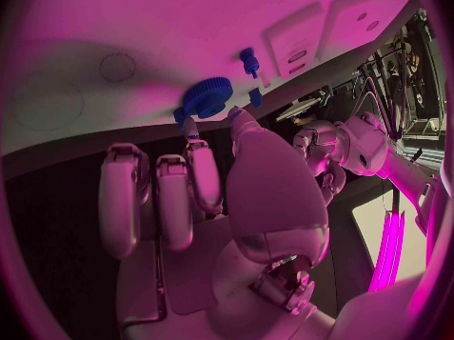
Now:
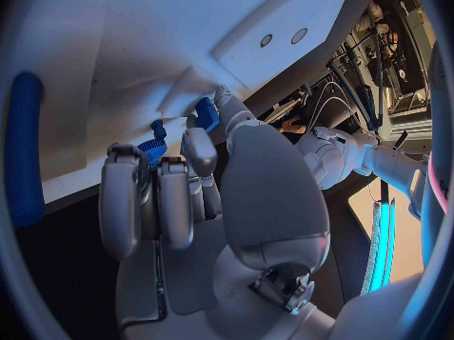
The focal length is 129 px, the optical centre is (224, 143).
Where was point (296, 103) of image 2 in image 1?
[315, 102]
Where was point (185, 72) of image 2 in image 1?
[313, 5]
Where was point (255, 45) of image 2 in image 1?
[355, 16]
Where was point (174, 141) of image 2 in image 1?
hidden
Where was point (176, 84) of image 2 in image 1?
[301, 11]
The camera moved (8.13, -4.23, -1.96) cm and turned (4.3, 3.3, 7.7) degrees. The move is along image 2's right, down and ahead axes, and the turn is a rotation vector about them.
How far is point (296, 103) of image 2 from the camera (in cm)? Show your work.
Match in image 1: (315, 102)
Lens distortion: too large to triangulate
Depth ≈ 127.0 cm
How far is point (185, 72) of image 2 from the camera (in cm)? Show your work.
Match in image 1: (313, 5)
Lens distortion: too large to triangulate
Depth ≈ 9.0 cm
